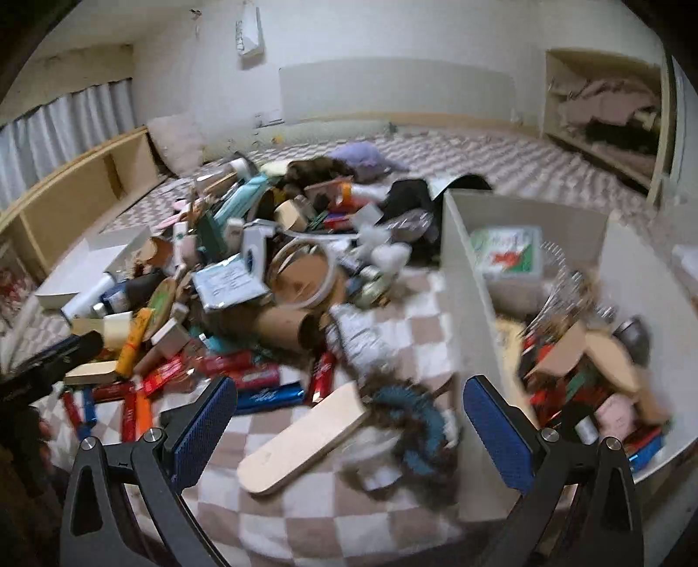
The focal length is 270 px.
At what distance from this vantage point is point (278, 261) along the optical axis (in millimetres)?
317

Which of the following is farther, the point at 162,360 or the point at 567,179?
the point at 567,179

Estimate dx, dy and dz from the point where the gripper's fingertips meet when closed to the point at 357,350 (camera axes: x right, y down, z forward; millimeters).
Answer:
(4, 5, 93)

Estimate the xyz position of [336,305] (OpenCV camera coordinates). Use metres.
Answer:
(-0.015, 0.005, 0.257)

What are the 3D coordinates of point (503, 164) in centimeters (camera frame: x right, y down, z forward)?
(49.1, -43.9, 69.2)

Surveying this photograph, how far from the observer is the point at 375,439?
0.16 m

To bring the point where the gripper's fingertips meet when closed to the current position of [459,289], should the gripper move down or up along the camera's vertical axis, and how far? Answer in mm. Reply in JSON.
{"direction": "up", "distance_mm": 46}

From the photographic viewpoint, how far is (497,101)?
941 mm

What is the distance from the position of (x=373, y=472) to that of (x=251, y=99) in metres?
1.44

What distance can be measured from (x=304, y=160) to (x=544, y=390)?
1.631 ft

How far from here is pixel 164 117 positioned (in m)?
0.75

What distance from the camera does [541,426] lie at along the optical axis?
0.478 feet

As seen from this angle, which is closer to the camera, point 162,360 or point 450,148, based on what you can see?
point 162,360

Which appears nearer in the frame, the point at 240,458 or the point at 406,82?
the point at 240,458

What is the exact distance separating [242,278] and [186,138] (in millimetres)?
1122

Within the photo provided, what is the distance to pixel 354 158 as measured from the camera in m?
0.56

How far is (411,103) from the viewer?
3.299ft

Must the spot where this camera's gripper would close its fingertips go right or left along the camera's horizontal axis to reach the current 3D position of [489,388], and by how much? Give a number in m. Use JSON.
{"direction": "right", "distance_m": 0.052}

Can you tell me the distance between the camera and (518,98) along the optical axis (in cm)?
90.4

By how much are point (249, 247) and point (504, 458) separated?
0.996 feet

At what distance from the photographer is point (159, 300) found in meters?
0.29

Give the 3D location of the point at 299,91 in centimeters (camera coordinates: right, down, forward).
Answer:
(-24.4, -96.9, 96.1)

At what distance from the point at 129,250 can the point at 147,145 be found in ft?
2.46

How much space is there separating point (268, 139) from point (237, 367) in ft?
3.73

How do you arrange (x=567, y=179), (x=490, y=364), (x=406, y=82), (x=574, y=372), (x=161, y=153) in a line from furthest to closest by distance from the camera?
(x=406, y=82) > (x=161, y=153) > (x=567, y=179) > (x=574, y=372) > (x=490, y=364)

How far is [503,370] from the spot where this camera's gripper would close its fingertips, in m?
0.07

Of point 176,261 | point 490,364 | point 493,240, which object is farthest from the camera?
point 176,261
